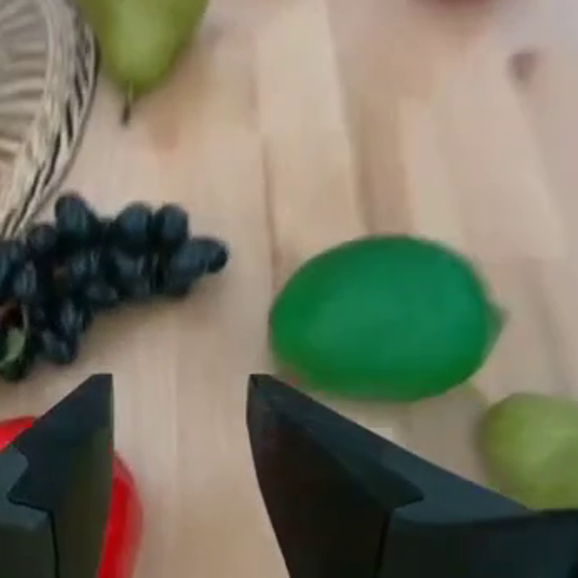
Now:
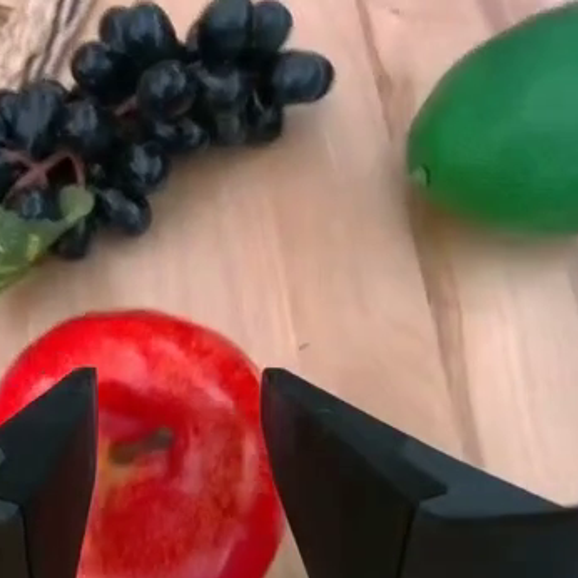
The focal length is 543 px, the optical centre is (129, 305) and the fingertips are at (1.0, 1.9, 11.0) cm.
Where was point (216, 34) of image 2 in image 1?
[126, 232]
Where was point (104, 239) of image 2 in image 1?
[41, 366]
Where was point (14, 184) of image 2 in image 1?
out of view
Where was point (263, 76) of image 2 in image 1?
[166, 258]
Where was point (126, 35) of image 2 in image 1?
[63, 225]
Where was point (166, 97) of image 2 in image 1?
[83, 276]
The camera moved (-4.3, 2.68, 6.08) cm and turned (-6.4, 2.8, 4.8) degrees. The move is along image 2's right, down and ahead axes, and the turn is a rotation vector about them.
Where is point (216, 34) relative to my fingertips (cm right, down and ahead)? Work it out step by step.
Match in image 1: (126, 232)
Lens distortion: small
Without the rotation = (126, 232) rotated by (6.4, -2.8, -4.8) degrees = (90, 171)
Shift in y = 171 - 34 = 137 px
Pixels from centre = 171 - 305 = -134 px
Depth = (focal length × move down - pixels from centre × move ahead) / shift = (543 × 2.68 - (-134) × 6.08) / 137 = (1455.24 - (-814.72)) / 137 = 2269.96 / 137 = 16.6 cm
Right of the camera = (x - centre x) × depth / focal length = (216 - 129) × 16.6 / 543 = 2.7 cm
Down from the camera = (y - centre y) × depth / focal length = (34 - 305) × 16.6 / 543 = -8.3 cm
From the fingertips = (right, down, depth) - fingertips = (2.7, -8.3, 16.6) - (1.0, 1.9, 11.0) = (1.7, -10.2, 5.6) cm
Would closing now pinch that exact spot? no
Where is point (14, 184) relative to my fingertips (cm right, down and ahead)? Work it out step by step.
Match in image 1: out of view, so can't triangulate
Depth ≈ 17.4 cm
Right of the camera = (x - centre x) × depth / focal length = (14 - 129) × 17.4 / 543 = -3.7 cm
Down from the camera = (y - centre y) × depth / focal length = (184 - 305) × 17.4 / 543 = -3.9 cm
From the fingertips = (right, down, depth) - fingertips = (-3.7, -3.9, 17.4) - (1.0, 1.9, 11.0) = (-4.7, -5.8, 6.4) cm
Would closing now pinch that exact spot? no
